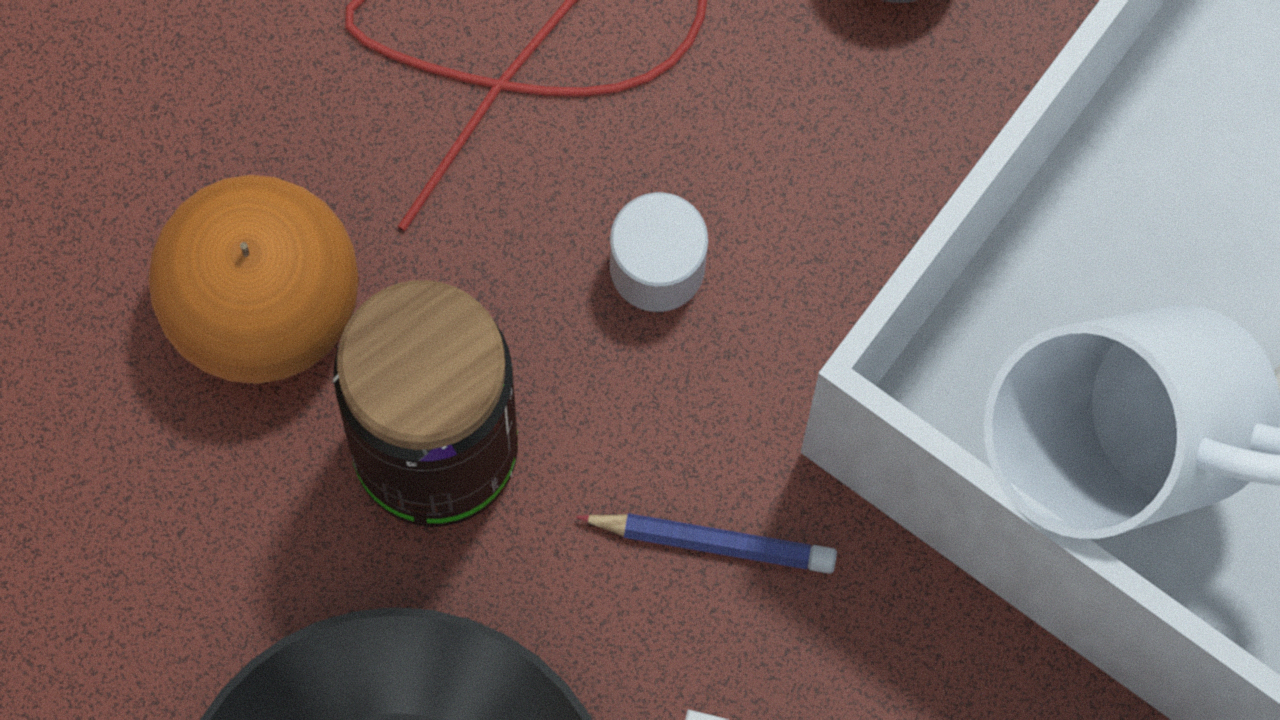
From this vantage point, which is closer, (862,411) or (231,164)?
(862,411)

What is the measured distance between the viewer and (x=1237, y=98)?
1.505 metres

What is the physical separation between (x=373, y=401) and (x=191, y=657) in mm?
164

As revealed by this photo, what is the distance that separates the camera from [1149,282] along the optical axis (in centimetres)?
148.7

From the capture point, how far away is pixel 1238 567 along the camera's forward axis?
1.462m

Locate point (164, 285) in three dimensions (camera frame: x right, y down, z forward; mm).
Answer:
(-168, -26, 1428)

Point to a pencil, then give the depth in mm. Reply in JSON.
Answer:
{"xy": [717, 541], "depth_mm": 1456}

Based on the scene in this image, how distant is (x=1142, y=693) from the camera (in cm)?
144.5

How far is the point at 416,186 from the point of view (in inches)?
58.90

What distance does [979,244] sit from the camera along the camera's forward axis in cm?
148.0

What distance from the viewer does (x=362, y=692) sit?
1441 mm

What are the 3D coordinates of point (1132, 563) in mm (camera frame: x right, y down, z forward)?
(178, 74, 1461)

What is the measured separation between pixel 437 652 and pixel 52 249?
0.692 feet

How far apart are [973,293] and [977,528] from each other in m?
0.122

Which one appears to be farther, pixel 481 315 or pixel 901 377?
pixel 901 377

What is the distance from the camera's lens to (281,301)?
141.8 centimetres

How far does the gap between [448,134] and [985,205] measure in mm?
215
